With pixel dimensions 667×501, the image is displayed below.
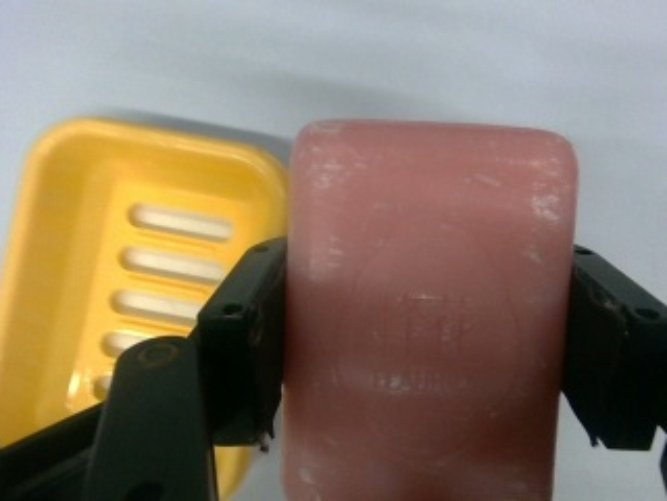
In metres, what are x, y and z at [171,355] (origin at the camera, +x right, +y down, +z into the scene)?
(-0.023, 0.015, 0.066)

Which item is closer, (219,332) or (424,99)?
(219,332)

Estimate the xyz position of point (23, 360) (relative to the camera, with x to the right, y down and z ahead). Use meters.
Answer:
(-0.111, 0.039, 0.172)

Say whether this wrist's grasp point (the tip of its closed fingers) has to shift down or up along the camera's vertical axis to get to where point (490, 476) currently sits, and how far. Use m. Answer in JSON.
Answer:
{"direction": "down", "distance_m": 0.030}

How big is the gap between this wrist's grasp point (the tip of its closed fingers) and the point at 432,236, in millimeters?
44

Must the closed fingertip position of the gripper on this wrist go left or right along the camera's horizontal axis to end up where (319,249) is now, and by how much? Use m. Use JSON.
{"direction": "left", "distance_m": 0.020}

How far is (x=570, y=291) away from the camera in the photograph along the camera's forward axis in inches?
2.86

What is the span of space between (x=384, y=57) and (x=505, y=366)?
0.533 ft

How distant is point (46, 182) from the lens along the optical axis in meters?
0.167

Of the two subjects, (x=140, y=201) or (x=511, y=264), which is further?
(x=140, y=201)

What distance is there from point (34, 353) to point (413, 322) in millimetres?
164

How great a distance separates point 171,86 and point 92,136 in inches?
1.92

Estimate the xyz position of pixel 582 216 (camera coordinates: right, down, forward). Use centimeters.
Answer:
(10.8, -1.5, 18.8)

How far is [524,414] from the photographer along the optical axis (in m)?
0.069

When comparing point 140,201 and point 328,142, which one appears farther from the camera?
point 140,201

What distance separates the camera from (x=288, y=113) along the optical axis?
0.196 m

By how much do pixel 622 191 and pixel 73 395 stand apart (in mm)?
241

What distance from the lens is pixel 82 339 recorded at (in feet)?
0.605

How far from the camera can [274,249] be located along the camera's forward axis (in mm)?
88

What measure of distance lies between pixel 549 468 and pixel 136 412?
0.205 ft

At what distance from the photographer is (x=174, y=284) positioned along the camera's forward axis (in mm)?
185

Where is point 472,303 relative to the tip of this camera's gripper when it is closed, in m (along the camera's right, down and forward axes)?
(0.003, 0.002, -0.043)

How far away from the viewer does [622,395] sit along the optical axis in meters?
0.063

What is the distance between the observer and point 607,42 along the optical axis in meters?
0.190

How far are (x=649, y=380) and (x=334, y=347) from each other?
0.047 meters
